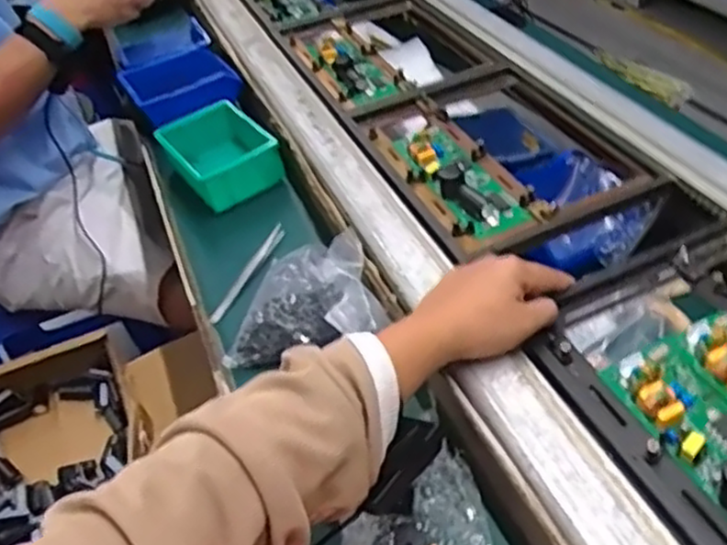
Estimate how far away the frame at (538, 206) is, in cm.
73.3
